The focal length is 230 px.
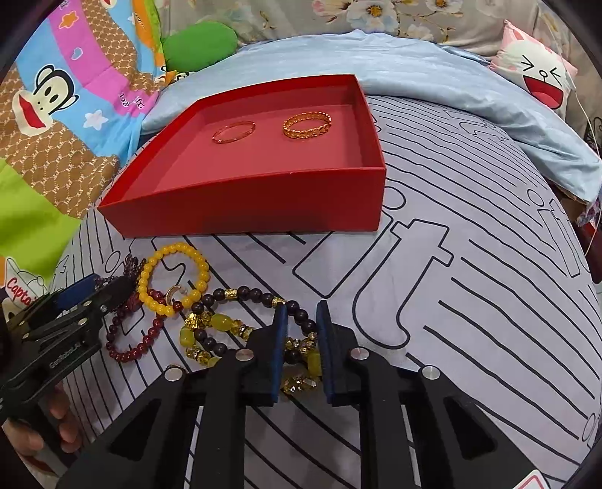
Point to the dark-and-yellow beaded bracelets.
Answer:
(241, 331)

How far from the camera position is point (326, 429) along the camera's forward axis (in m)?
0.091

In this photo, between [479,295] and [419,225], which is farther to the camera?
[419,225]

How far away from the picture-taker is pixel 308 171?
0.368 ft

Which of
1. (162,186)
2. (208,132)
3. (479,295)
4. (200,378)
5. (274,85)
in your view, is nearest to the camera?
(200,378)

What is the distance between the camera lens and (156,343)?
129 mm

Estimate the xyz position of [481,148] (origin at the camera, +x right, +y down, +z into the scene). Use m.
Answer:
(0.211, -0.124, 0.193)

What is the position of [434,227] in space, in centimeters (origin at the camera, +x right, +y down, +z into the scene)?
(9.3, -1.8, 14.5)

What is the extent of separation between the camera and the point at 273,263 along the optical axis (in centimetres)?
14.9

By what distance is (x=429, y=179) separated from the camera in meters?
0.171

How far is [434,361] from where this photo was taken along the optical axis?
10.0cm

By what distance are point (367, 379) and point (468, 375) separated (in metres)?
0.079

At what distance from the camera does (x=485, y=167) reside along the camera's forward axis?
174 millimetres

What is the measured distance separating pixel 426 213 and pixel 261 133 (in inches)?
8.29

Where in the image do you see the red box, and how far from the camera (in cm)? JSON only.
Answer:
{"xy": [245, 211], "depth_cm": 14.3}

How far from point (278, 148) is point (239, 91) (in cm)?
14.8

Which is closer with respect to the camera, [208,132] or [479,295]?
[479,295]

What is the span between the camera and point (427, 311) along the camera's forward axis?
0.379ft

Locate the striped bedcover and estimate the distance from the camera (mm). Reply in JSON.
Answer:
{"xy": [470, 263], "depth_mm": 124}

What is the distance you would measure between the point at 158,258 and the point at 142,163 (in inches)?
5.03
